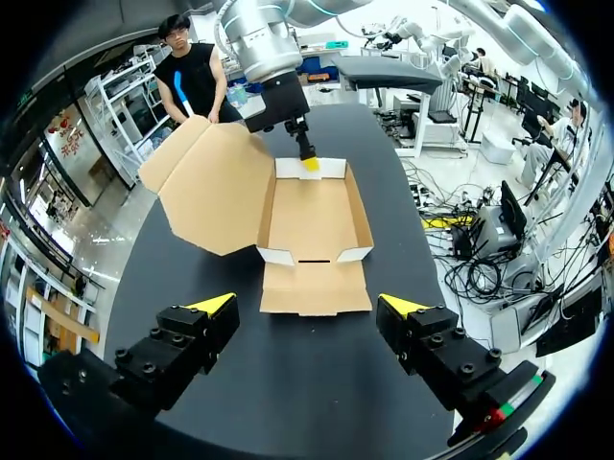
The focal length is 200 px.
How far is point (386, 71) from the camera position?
1.025 metres

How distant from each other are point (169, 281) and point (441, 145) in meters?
2.084

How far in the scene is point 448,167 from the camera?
1434mm

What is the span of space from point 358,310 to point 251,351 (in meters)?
0.154

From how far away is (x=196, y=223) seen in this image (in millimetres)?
198

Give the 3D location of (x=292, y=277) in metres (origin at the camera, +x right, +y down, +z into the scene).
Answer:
(-0.022, 0.070, 0.263)

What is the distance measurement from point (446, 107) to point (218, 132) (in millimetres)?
2091

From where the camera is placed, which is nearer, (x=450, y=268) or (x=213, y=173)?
(x=213, y=173)

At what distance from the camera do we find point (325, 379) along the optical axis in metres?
0.195

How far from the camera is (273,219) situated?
0.335 meters

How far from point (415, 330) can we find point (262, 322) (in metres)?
0.236

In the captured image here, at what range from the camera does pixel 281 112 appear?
0.922 feet

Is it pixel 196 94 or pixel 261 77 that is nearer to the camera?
pixel 261 77

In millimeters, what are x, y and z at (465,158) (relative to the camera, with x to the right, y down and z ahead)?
(1543, -653, 1472)

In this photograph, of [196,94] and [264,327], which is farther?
[196,94]

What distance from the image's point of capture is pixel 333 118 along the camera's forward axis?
574 mm

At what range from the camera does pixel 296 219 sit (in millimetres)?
334
